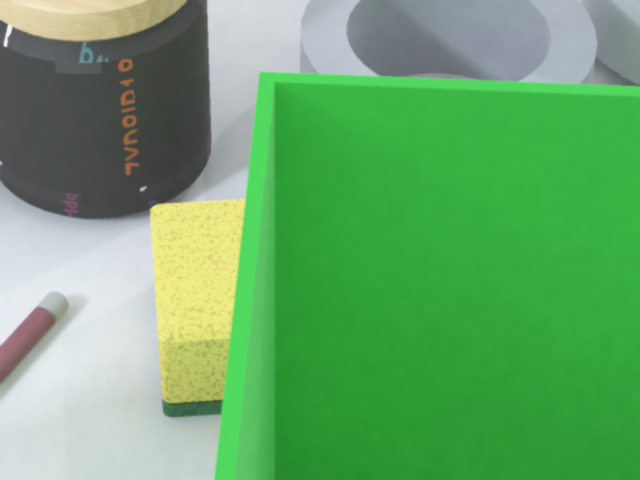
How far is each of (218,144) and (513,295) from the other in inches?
9.01

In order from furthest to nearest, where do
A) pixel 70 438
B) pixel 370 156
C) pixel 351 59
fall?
pixel 351 59, pixel 70 438, pixel 370 156

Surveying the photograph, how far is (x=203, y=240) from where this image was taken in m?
0.613

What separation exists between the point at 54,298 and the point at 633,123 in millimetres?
244

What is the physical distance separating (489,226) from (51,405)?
18.8 cm

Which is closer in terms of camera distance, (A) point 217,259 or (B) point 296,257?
(B) point 296,257

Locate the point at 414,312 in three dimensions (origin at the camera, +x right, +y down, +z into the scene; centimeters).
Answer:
(2.6, 2.0, 51.4)

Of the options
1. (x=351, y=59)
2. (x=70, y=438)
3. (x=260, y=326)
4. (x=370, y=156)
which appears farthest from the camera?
(x=351, y=59)

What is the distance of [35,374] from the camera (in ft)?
2.031

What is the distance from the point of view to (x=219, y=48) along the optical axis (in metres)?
0.756

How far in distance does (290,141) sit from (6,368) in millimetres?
181

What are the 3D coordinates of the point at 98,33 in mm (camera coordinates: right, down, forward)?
(-74, -69, 618)

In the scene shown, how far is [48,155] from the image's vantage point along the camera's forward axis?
652mm

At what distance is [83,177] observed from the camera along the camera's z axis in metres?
0.656

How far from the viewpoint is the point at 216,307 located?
590 millimetres

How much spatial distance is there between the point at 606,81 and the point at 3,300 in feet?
0.856

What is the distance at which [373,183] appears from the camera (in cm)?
48.3

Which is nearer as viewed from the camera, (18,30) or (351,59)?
(18,30)

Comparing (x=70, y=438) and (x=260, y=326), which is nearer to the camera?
(x=260, y=326)

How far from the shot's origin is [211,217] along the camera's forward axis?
0.622 meters

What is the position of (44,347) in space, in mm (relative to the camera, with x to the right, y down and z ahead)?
(-94, 37, 629)

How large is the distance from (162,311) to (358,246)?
0.111 metres

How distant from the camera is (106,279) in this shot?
2.145 feet
